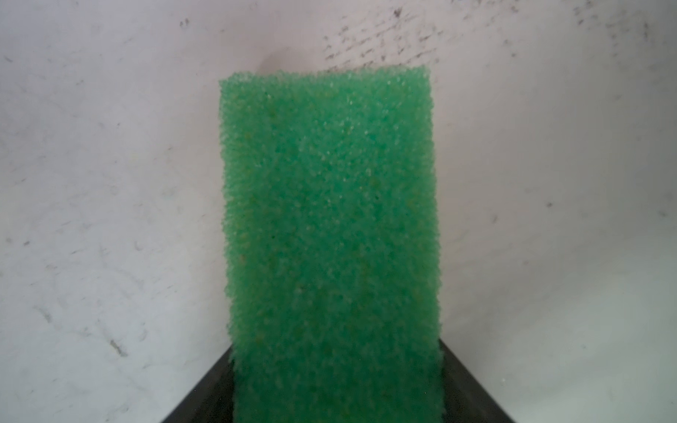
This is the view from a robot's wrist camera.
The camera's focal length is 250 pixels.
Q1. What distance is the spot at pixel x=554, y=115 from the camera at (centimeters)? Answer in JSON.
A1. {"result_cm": 9.8}

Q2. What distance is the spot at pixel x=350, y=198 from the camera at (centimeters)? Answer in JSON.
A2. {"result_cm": 7.5}

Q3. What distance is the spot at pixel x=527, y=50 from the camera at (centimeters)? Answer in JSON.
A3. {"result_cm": 9.8}

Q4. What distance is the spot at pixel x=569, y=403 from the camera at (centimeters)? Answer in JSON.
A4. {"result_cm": 9.9}

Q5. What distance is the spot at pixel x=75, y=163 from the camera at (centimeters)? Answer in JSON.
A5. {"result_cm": 9.8}

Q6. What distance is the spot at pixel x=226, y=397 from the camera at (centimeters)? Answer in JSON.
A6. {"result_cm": 7.4}

